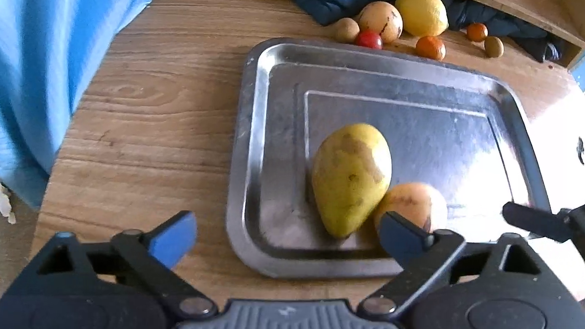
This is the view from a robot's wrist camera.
A grasp on the pear at pixel (351, 175) requires a jaw opening of about 4.9 centimeters.
Looking at the pear at pixel (351, 175) and the lemon at pixel (421, 9), the one further back is the lemon.
The photo places the tray at pixel (452, 125) at a depth of 26.9 centimeters.
